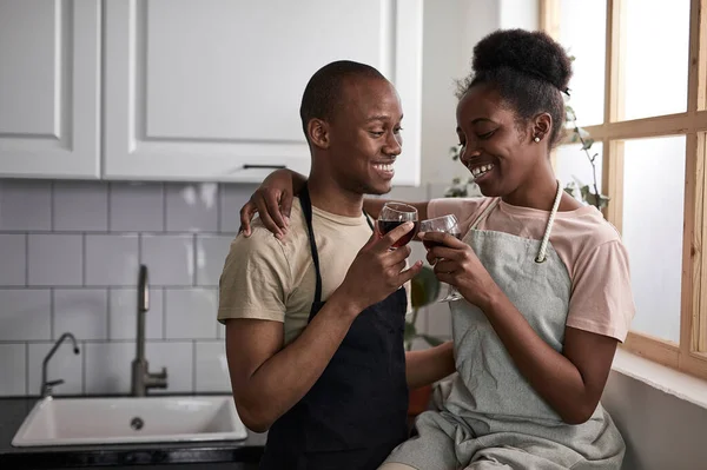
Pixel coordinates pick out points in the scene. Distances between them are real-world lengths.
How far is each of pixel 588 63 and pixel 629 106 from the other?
0.26 meters

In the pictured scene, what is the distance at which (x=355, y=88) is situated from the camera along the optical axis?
1.52 meters

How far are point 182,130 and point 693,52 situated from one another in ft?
4.10

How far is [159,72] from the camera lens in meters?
2.17

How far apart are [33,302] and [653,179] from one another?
6.06 feet

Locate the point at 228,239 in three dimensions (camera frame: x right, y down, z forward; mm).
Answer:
(-400, 15, 2648)

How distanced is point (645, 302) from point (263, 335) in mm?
1083

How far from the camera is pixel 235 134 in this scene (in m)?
2.20

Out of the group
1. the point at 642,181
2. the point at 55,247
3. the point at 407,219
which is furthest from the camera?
the point at 55,247

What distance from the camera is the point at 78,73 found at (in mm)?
2145

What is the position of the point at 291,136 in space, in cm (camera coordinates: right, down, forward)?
(-17, -27, 223)

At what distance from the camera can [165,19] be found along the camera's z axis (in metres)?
2.17

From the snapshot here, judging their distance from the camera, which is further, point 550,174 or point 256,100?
point 256,100

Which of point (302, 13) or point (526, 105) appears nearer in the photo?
point (526, 105)

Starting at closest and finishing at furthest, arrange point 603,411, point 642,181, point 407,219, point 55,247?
point 407,219 → point 603,411 → point 642,181 → point 55,247

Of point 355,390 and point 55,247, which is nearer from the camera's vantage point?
point 355,390

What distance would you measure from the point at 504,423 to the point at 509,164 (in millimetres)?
482

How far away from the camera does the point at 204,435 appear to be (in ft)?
6.92

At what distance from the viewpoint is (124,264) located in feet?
8.56

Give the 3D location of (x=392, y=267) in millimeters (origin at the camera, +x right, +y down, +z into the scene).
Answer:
(66, 55, 1389)

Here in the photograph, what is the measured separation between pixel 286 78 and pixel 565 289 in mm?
1047

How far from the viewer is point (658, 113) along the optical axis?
1995mm

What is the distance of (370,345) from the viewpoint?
156 centimetres
